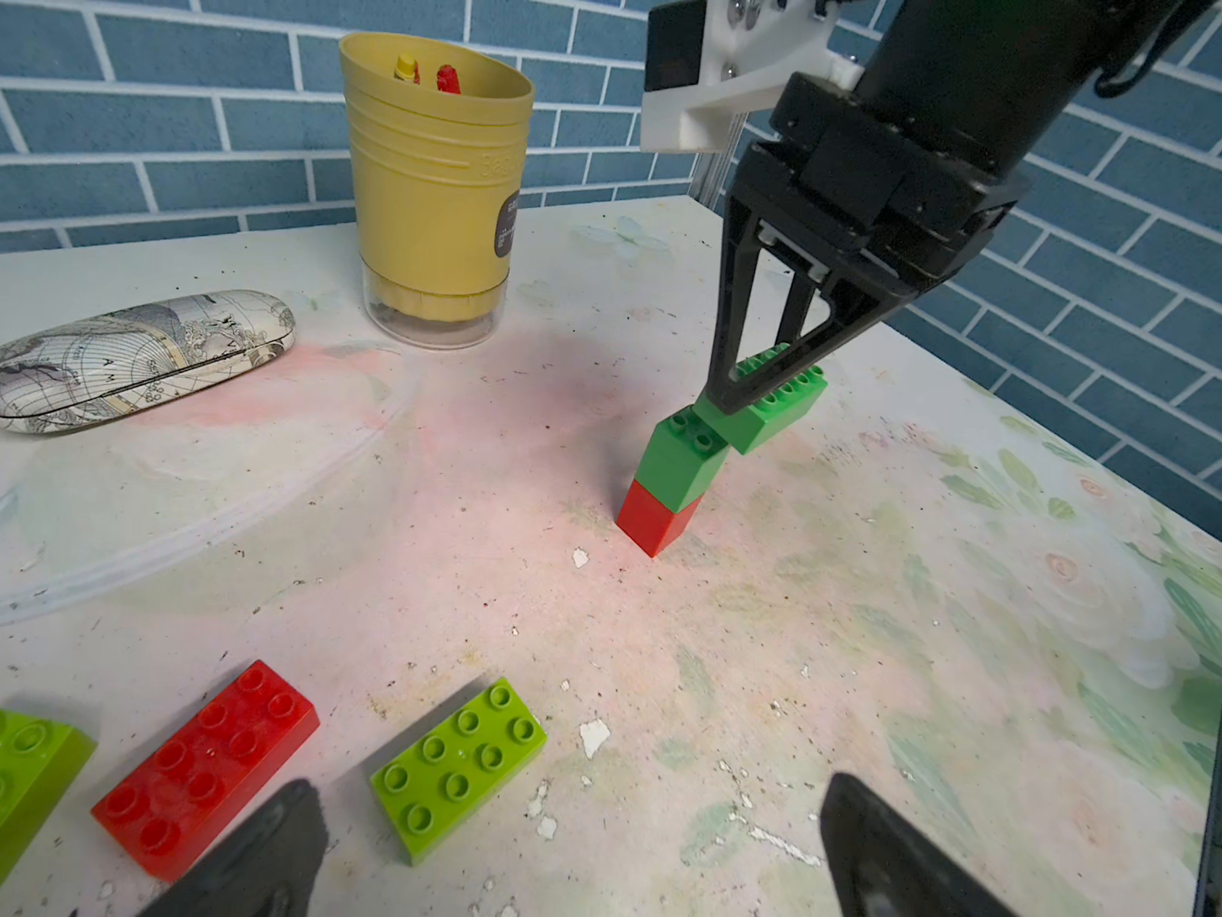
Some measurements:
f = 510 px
Numbering them 1 and 2 from the left in this photo, which gets number 1, the lego at 165,813 or the green square brick at 684,456?
A: the lego
B: the green square brick

A

If an ultrasonic sensor beside the lens pinged both, which echo would return first: the green square brick at 684,456 or the lego at 165,813?
A: the green square brick
B: the lego

B

Treating the picture as a map oriented with south at the top, which is further south: the lego at 165,813 or the green square brick at 684,456?
A: the lego
B: the green square brick

B

If the green square brick at 684,456 is nudged a bit to the left in the camera view, does the horizontal gap between it and the long green brick at 434,785 shrink?
A: no
B: yes

B

With one ping from a sonar on the camera, would it pick up the echo off the lego at 165,813 after the one off the green square brick at 684,456?
A: yes
B: no

B

If something is placed just left of the lego at 165,813 in the picture, is it on the side of the lego at 165,813 that faces the long green brick at 434,785?
A: yes
B: no

B

